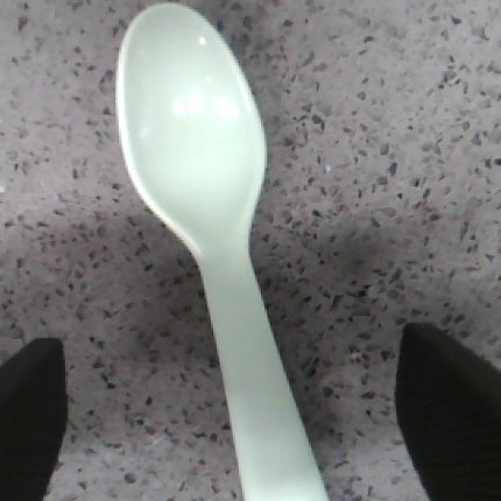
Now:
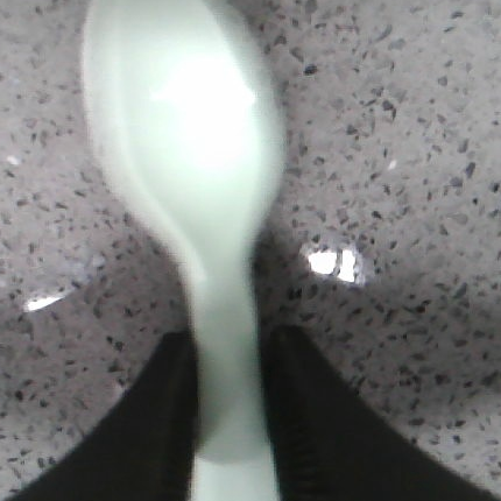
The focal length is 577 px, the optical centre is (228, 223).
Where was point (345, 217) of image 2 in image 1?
[289, 217]
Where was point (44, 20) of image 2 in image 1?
[20, 68]
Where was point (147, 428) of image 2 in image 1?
on the gripper
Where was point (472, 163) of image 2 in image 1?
[394, 163]
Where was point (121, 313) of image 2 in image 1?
[101, 315]
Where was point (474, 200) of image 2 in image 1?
[399, 195]
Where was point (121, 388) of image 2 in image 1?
[105, 382]
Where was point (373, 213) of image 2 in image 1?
[313, 212]
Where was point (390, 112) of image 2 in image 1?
[320, 125]
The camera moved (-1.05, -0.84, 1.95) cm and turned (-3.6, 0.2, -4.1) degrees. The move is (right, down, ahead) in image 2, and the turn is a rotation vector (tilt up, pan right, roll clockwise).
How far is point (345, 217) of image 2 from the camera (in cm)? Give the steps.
Same point in image 1: (289, 217)
Lens distortion: small
Without the rotation = (289, 217) rotated by (3.6, -0.2, 4.1) degrees = (289, 185)
Shift in x = 289 - 345 = -56 px
Pixels from centre = 289 - 228 = 61 px
Depth = (focal length · move right - pixels from centre · move ahead) / shift = (577 · (-1.05) - 61 · 1.95) / (-56) = (-605.85 - 118.95) / (-56) = -724.8 / (-56) = 12.9 cm
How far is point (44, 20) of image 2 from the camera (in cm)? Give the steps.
Same point in image 1: (20, 68)
Lens distortion: small
Without the rotation = (20, 68) rotated by (3.6, -0.2, 4.1) degrees = (27, 13)
Shift in x = 27 - 44 = -17 px
Pixels from centre = 27 - 228 = -201 px
Depth = (focal length · move right - pixels from centre · move ahead) / shift = (577 · (-1.05) - (-201) · 1.95) / (-17) = (-605.85 - (-391.95)) / (-17) = -213.9 / (-17) = 12.6 cm
